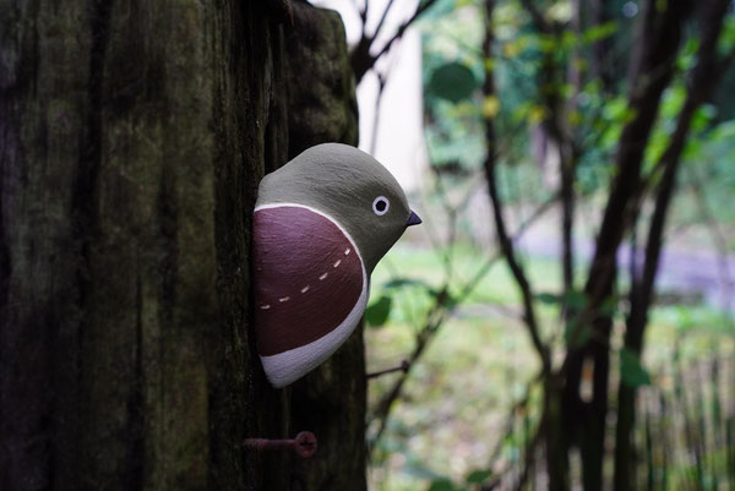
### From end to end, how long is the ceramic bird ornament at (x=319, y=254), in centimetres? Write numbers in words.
eleven centimetres

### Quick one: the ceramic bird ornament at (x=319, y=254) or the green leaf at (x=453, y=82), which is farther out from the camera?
the green leaf

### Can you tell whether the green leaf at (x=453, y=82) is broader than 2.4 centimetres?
yes

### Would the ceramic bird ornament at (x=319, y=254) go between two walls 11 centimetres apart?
yes

